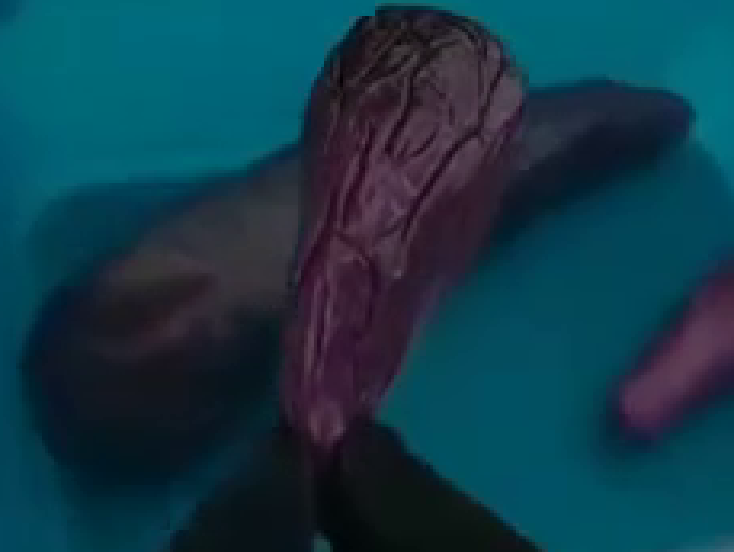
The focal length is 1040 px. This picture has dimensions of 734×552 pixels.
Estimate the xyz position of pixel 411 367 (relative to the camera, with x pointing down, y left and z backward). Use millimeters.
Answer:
(19, -8, -215)

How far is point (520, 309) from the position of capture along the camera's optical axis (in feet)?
0.747

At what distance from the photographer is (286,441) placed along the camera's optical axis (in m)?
0.101

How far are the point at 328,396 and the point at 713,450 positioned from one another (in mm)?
137

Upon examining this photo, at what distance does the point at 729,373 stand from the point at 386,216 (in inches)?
4.96

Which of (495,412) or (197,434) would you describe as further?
(495,412)

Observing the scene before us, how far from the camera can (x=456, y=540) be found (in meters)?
0.080

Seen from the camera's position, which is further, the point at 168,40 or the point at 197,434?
the point at 168,40

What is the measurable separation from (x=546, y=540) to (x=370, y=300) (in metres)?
0.112

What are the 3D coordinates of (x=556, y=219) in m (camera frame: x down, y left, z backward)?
(-0.012, -0.041, -0.241)

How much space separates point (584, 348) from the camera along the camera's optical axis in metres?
0.226

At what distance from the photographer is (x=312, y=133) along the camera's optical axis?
11.5 cm

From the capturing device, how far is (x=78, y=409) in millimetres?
158

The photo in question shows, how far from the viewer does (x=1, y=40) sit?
17.8 centimetres

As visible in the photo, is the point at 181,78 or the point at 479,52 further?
the point at 181,78

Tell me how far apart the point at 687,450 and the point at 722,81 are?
0.283 ft

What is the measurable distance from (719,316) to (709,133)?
0.060 metres

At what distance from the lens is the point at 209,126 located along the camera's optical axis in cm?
21.8

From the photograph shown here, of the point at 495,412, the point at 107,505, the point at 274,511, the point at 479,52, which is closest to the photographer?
the point at 274,511

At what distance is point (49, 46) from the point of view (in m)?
0.185

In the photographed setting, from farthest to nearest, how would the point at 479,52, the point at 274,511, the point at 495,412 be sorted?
1. the point at 495,412
2. the point at 479,52
3. the point at 274,511

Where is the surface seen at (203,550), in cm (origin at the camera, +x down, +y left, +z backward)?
(2.0, 1.2, -7.5)

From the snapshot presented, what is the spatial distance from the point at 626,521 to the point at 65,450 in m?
0.108
